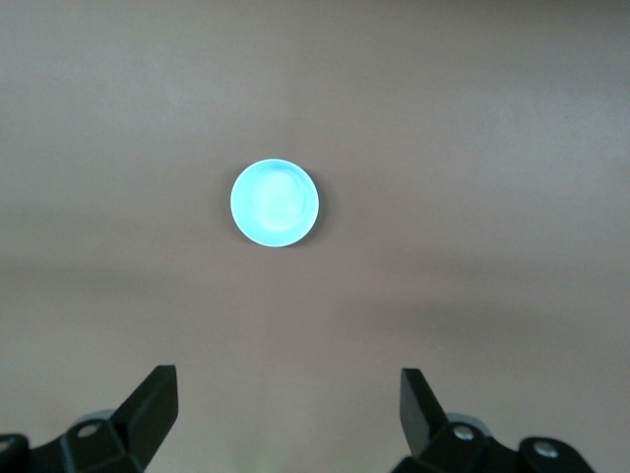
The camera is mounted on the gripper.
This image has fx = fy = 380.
Input: The blue bowl near (274, 202) - up or down from the tool axis in the wrist image?
Output: Up from the camera's view.
Input: remaining fingertip advance to the blue bowl near (274, 202)?
Output: 40.3 cm along the approach axis.
Input: how far is the blue bowl near (274, 202) off the gripper centerline, left or right?
Output: Something like 4.9 cm left.
